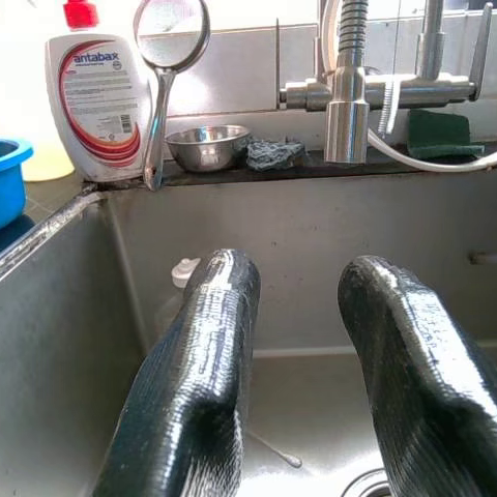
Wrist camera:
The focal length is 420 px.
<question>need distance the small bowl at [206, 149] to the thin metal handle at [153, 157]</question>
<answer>approx. 54 mm</answer>
